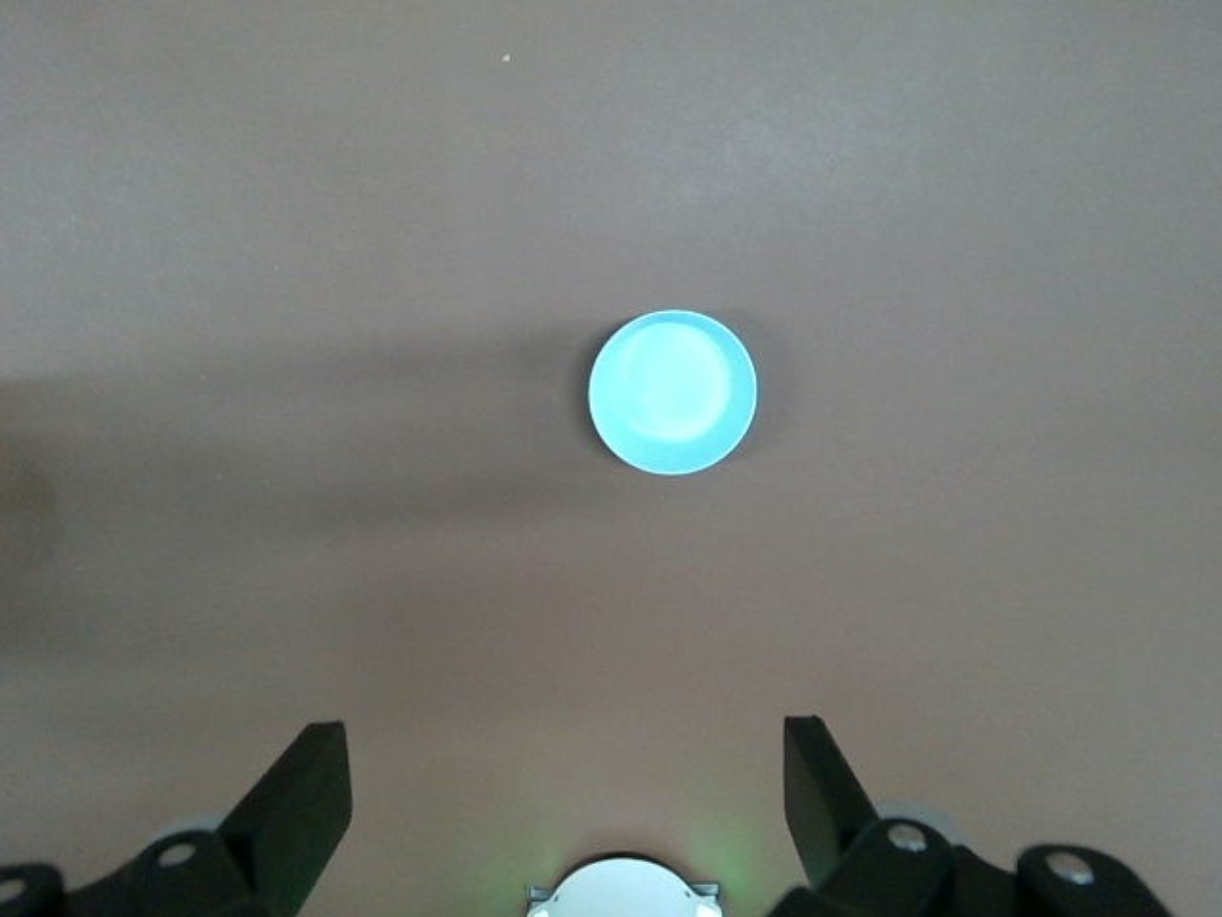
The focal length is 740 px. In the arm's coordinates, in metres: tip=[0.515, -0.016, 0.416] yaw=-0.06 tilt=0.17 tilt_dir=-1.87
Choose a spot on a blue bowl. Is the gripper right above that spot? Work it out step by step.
Blue bowl: at (673, 377)
Spot straight below the gripper: (617, 389)
Offset right in the picture ~ 0.043 m
Offset up in the picture ~ 0.008 m
Picture right, in the arm's axes = (cos(yaw), sin(yaw)) = (cos(-0.06), sin(-0.06)) = (0.998, -0.060)
Picture up, in the arm's axes = (-sin(yaw), cos(yaw)) = (0.060, 0.998)
Move = offset right * picture right + offset up * picture up = 0.043 * (0.998, -0.060) + 0.008 * (0.060, 0.998) = (0.043, 0.005) m
New position = tip + move = (0.515, -0.016) + (0.043, 0.005) = (0.558, -0.011) m
Length of the move = sqrt(0.043**2 + 0.005**2) = 0.043 m
Lined up (within 0.02 m)? 0.043 >= 0.02, so no
